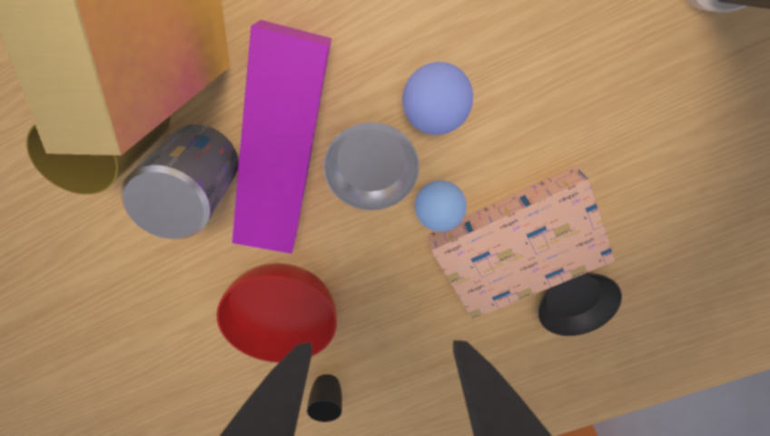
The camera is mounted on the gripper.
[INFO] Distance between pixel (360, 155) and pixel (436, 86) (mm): 126 mm
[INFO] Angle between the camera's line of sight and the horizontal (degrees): 59°
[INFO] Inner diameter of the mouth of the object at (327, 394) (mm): 48 mm
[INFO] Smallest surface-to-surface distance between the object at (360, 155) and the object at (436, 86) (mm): 17 mm
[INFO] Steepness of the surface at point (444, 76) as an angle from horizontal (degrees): 52°
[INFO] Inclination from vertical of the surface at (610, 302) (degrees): 39°
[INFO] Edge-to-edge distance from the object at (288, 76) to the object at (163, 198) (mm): 7 mm
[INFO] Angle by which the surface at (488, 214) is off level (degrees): 90°
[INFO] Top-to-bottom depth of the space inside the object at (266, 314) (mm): 29 mm
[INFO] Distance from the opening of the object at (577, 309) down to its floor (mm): 19 mm
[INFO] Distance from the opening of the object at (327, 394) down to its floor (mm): 43 mm
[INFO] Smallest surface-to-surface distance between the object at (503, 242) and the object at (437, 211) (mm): 17 mm
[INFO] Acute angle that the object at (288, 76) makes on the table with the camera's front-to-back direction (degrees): 18°
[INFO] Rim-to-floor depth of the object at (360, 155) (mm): 20 mm
